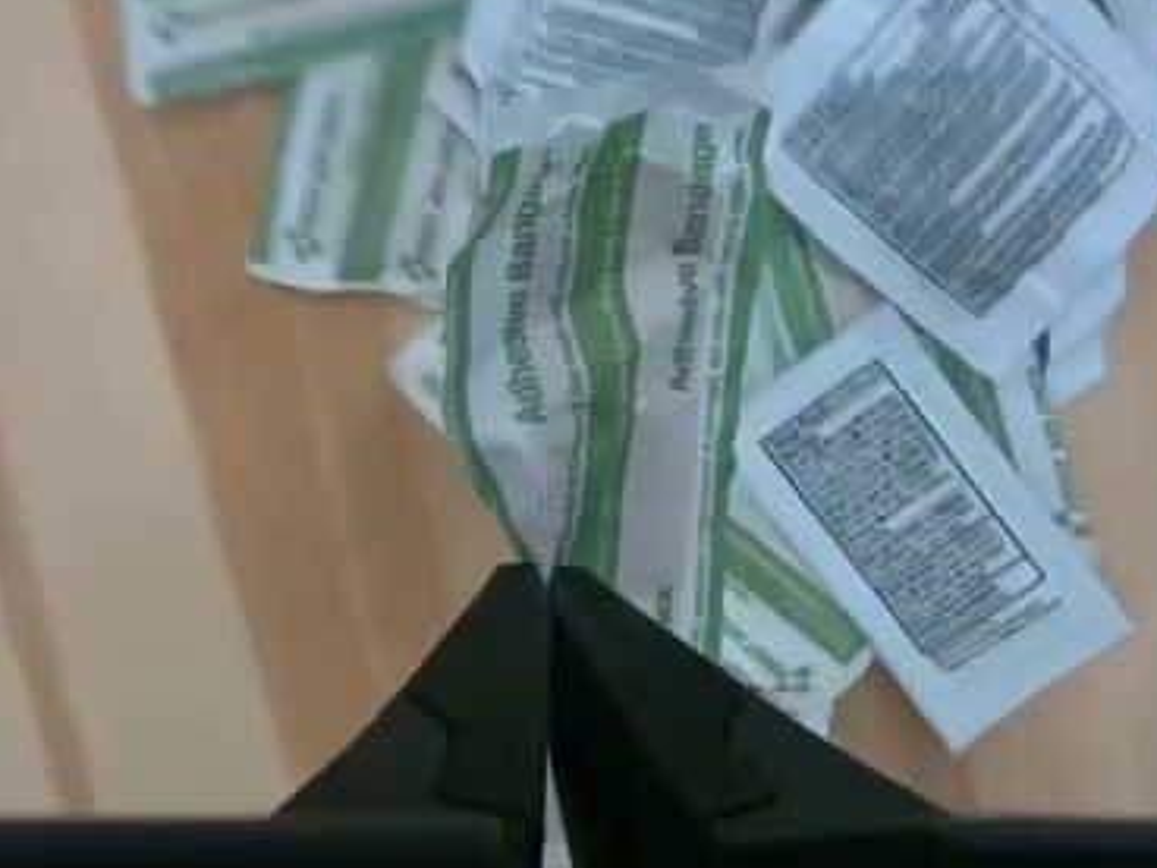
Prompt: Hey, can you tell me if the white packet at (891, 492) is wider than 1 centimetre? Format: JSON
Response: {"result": true}

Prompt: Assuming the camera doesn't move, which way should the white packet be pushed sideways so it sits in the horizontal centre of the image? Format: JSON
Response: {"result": "left"}

